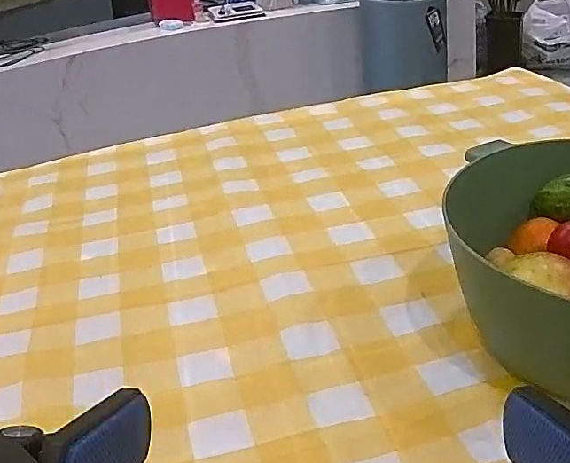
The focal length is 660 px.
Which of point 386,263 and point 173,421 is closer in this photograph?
point 173,421

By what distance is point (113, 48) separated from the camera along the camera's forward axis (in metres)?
1.764

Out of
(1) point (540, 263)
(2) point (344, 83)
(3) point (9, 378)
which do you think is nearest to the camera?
(1) point (540, 263)

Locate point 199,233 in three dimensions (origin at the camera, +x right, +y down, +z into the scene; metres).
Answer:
(-0.068, 0.002, 0.517)

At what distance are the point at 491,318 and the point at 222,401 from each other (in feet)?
0.486

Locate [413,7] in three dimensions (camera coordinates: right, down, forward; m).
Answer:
(0.342, -0.607, 1.695)

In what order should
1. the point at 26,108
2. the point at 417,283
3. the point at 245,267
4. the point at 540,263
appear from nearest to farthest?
the point at 540,263 → the point at 417,283 → the point at 245,267 → the point at 26,108

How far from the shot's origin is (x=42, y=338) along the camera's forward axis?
0.412 metres

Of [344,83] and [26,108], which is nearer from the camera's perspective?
[26,108]

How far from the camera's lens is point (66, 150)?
1845mm

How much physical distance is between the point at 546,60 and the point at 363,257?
2.045 m

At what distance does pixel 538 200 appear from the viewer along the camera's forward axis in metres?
0.399

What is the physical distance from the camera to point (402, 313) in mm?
399

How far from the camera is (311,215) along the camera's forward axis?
52.6 cm

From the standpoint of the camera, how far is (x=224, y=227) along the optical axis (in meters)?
0.521

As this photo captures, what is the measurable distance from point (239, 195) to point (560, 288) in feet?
1.053

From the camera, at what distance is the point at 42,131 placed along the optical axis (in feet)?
5.909

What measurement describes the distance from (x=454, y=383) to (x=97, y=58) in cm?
165.2

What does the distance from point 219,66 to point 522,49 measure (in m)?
1.083

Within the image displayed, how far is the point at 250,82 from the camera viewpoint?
191.7 cm

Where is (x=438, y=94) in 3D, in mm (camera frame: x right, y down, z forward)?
(182, -165, 767)

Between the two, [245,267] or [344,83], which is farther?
[344,83]

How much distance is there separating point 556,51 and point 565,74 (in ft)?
0.304
